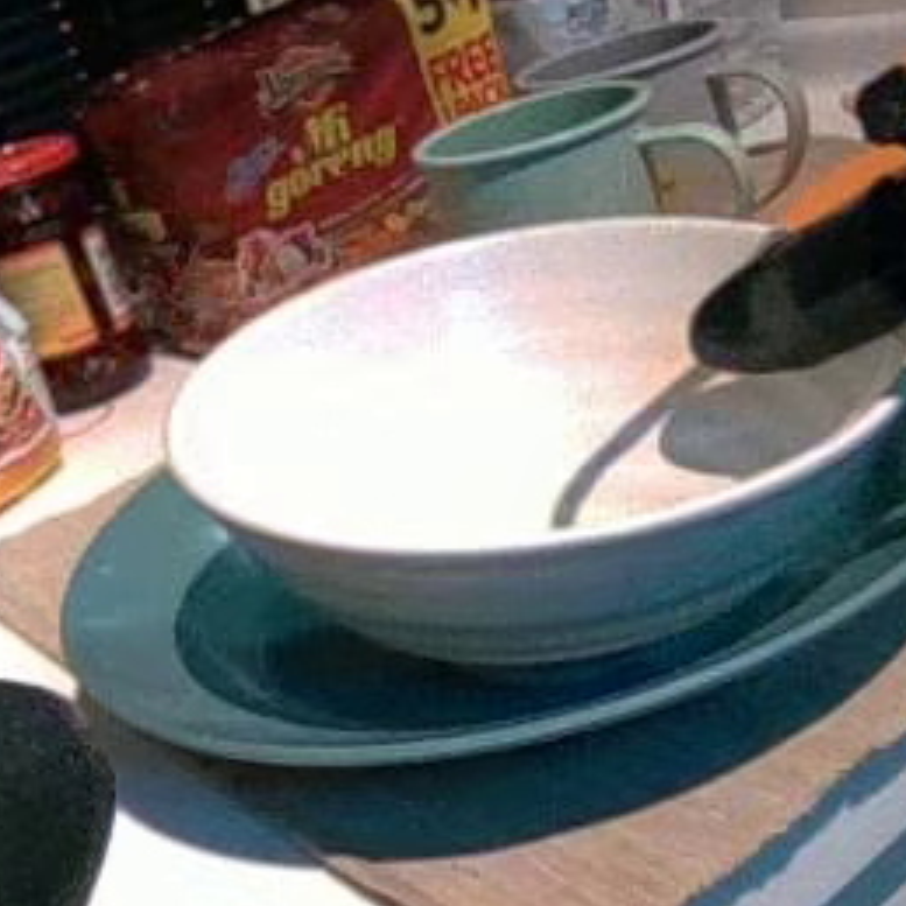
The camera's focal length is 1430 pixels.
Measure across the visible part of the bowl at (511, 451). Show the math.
Physical size ≈ 14.0 cm
Edge pixels: (201, 503), (902, 386)
Apparent size = √((902 − 201)² + (503 − 386)²) = 711 px
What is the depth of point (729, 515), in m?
0.259
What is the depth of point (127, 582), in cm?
37.3
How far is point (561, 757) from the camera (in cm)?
30.0
